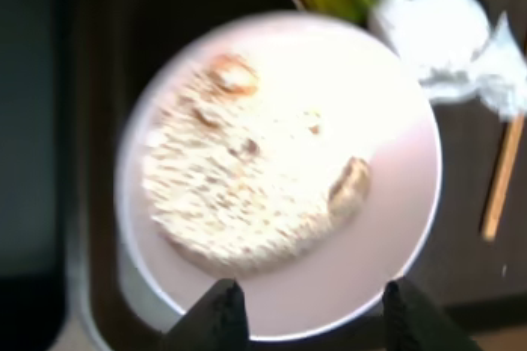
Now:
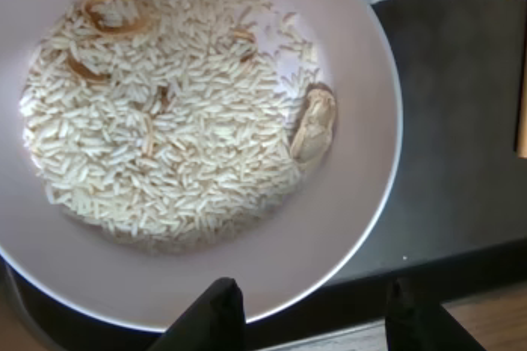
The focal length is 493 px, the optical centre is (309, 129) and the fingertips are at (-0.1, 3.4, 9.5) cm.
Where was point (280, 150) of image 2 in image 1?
[321, 205]
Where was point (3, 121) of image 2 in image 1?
[135, 148]
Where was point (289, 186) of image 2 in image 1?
[321, 234]
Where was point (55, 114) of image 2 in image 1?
[175, 148]
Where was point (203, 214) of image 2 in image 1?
[257, 246]
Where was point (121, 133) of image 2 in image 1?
[218, 172]
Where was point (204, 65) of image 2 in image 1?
[284, 130]
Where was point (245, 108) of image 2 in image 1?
[305, 168]
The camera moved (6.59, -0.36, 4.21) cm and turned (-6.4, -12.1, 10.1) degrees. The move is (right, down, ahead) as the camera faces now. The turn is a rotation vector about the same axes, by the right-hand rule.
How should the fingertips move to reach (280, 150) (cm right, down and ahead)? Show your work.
Match in image 1: (321, 205)
Lens distortion: small
Without the rotation = (321, 205) rotated by (6.4, 12.1, -10.1) degrees = (435, 138)
Parallax in x = 435 − 280 = 155 px
Pixels from centre = 435 − 309 = 126 px
Depth = (focal length × move right − pixels from centre × move ahead) / parallax = (493 × 6.59 − 126 × 4.21) / 155 = (3248.87 − 530.46) / 155 = 2718.41 / 155 = 17.5 cm
Right of the camera = (x − centre x) × depth / focal length = (280 − 309) × 17.5 / 493 = -1.0 cm
Down from the camera = (y − centre y) × depth / focal length = (150 − 129) × 17.5 / 493 = 0.7 cm
From the fingertips = (right, down, depth) − fingertips = (-1.0, 0.7, 17.5) − (-0.1, 3.4, 9.5) = (-0.9, -2.7, 8.0) cm
Would the fingertips close on that exact spot? no
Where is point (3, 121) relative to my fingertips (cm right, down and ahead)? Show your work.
Match in image 1: (135, 148)
Lens distortion: small
Without the rotation = (135, 148) rotated by (6.4, 12.1, -10.1) degrees = (246, 113)
Parallax in x = 246 − 3 = 243 px
Pixels from centre = 246 − 309 = -63 px
Depth = (focal length × move right − pixels from centre × move ahead) / parallax = (493 × 6.59 − (-63) × 4.21) / 243 = (3248.87 − (-265.23)) / 243 = 3514.1 / 243 = 14.5 cm
Right of the camera = (x − centre x) × depth / focal length = (3 − 309) × 14.5 / 493 = -9.0 cm
Down from the camera = (y − centre y) × depth / focal length = (121 − 129) × 14.5 / 493 = -0.2 cm
From the fingertips = (right, down, depth) − fingertips = (-9.0, -0.2, 14.5) − (-0.1, 3.4, 9.5) = (-8.9, -3.6, 5.0) cm
Would the fingertips close on that exact spot? no
